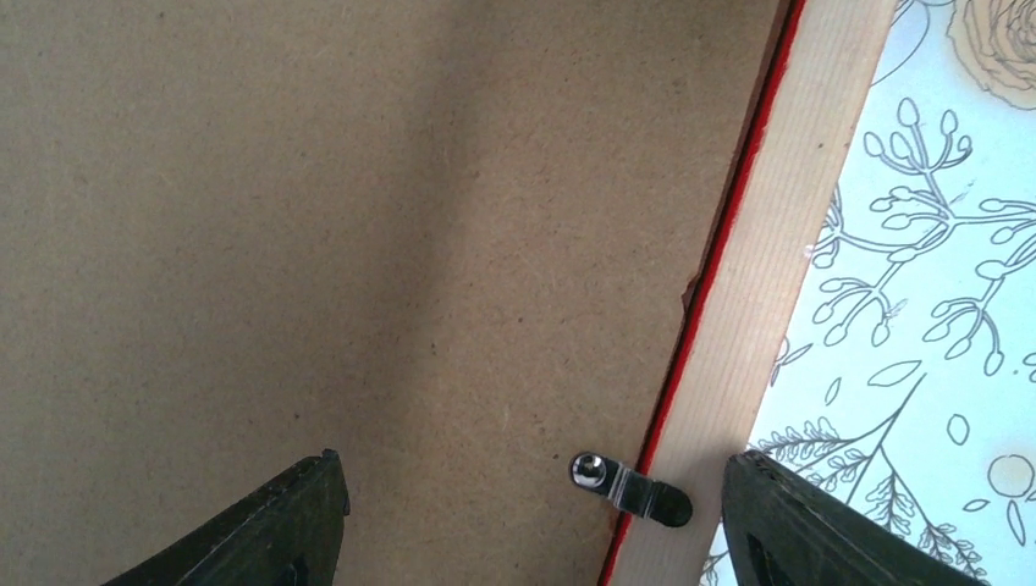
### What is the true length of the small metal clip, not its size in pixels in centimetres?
2.7 centimeters.

